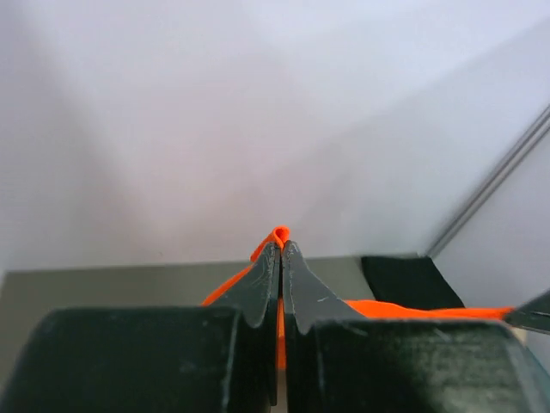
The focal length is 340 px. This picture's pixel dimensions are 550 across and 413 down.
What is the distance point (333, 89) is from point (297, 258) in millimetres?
533

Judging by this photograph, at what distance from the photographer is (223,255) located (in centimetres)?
82.5

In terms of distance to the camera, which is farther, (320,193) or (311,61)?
(320,193)

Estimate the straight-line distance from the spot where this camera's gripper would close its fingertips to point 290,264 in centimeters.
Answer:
3.5

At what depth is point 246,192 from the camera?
0.704m

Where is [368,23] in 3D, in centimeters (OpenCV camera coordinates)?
(14.1, -29.1, 53.0)

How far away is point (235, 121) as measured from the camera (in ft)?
1.907

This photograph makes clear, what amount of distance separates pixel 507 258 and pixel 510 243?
0.041 m

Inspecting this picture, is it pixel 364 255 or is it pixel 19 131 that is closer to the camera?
pixel 19 131

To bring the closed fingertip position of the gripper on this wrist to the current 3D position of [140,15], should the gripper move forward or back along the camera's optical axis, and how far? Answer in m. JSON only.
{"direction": "forward", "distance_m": 0.281}

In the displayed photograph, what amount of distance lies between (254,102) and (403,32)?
0.907 feet

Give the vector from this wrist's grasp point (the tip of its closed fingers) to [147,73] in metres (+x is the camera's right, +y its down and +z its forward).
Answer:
(-0.192, -0.212, 0.333)

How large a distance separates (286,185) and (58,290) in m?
0.509

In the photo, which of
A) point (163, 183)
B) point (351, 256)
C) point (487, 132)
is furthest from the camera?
point (351, 256)

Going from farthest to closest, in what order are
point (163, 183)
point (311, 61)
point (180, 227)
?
1. point (180, 227)
2. point (163, 183)
3. point (311, 61)

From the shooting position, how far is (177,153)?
23.20 inches

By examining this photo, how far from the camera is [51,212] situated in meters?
0.596

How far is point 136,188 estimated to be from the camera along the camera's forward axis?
0.614 meters

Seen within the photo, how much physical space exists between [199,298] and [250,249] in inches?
6.72

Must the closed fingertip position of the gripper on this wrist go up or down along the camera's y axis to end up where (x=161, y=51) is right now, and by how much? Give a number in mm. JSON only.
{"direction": "up", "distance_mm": 238}

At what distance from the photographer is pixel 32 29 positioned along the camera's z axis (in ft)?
1.338

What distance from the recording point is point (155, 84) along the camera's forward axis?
498 mm

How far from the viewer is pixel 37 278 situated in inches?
26.39

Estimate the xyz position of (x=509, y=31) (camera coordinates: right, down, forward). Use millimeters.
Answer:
(430, -329, 622)

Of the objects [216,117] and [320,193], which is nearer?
[216,117]

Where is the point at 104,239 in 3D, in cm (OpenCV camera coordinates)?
(-35.5, 6.6, 67.6)

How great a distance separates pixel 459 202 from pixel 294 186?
0.562 meters
